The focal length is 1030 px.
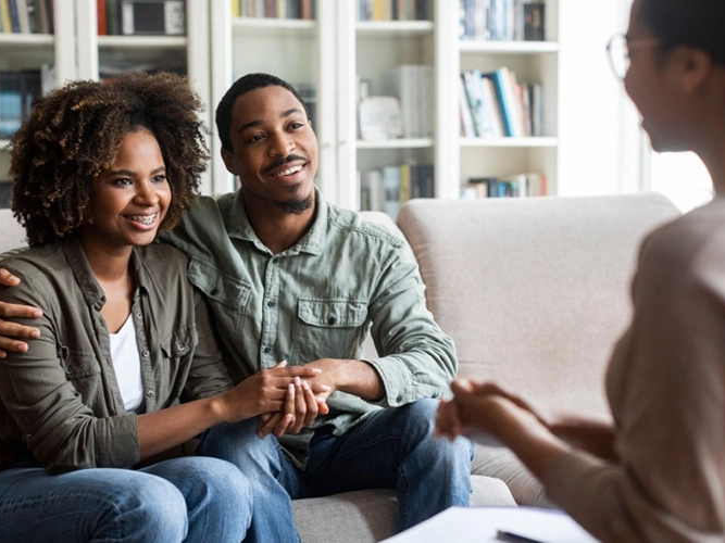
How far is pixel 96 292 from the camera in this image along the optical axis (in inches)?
63.4

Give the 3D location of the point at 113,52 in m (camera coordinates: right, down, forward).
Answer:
(-0.84, -0.74, 3.45)

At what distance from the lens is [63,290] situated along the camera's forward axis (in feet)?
5.15

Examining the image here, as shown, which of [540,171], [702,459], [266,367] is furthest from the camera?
[540,171]

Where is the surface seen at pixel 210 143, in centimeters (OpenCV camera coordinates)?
(-51, -43, 345)

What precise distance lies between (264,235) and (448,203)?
1.78 feet

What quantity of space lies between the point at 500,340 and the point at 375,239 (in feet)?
1.34

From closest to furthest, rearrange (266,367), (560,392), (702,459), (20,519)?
1. (702,459)
2. (20,519)
3. (266,367)
4. (560,392)

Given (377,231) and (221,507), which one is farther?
(377,231)

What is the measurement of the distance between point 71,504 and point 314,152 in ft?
2.70

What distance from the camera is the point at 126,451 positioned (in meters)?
1.51

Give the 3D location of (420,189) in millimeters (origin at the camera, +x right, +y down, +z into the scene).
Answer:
(206, -294, 3675)

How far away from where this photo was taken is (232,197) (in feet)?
6.48

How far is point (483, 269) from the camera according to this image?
7.17 ft

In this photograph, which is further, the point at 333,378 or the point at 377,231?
the point at 377,231

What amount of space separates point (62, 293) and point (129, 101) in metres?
0.35

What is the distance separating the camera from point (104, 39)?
3430 mm

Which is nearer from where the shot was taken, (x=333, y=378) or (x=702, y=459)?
(x=702, y=459)

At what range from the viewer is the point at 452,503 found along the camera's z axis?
5.33ft

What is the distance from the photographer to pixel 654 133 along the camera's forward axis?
82cm

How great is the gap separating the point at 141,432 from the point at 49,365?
0.17 metres

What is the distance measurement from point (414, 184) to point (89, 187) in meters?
2.14

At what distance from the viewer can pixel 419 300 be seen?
1.91 metres
